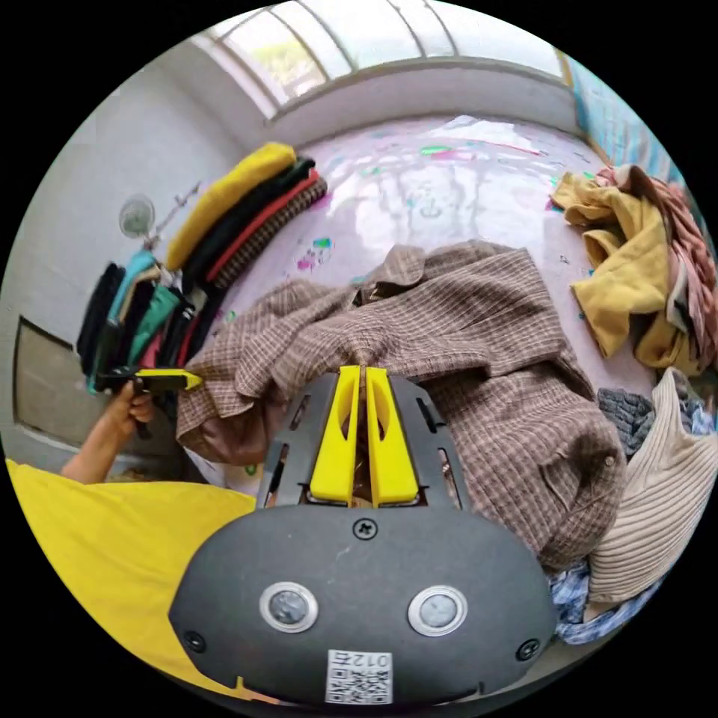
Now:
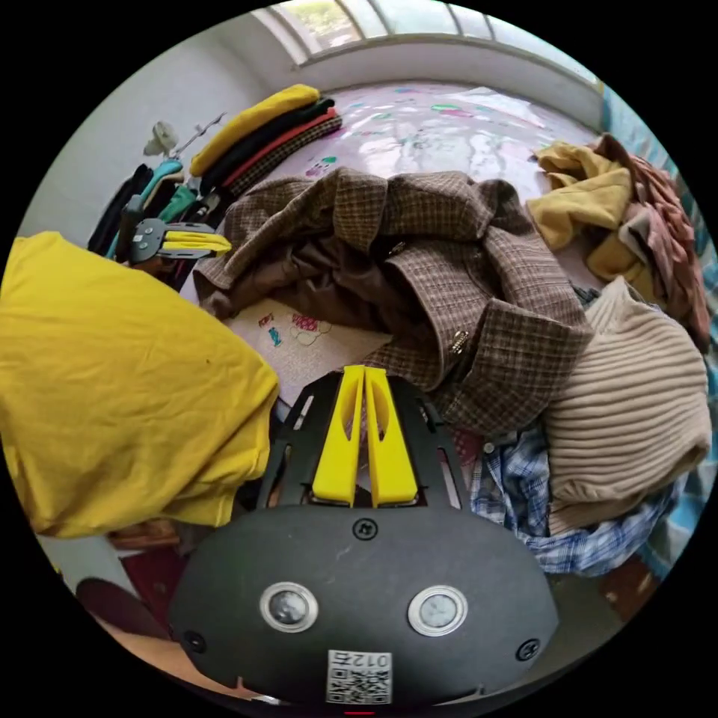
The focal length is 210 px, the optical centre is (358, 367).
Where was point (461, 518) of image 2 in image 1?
on the gripper
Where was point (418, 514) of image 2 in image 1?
on the gripper
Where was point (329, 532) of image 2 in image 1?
on the gripper
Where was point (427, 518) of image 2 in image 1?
on the gripper
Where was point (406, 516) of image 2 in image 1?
on the gripper
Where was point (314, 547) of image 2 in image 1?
on the gripper
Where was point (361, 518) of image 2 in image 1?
on the gripper
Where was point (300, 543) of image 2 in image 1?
on the gripper
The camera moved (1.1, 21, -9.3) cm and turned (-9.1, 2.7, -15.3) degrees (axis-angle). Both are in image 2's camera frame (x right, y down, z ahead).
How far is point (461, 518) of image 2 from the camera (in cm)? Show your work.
Same point in image 1: it moves with the camera, so can't triangulate
Depth by eye ≈ 4.5 cm
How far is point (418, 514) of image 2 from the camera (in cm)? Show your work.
Same point in image 1: it moves with the camera, so can't triangulate
Depth by eye ≈ 4.7 cm
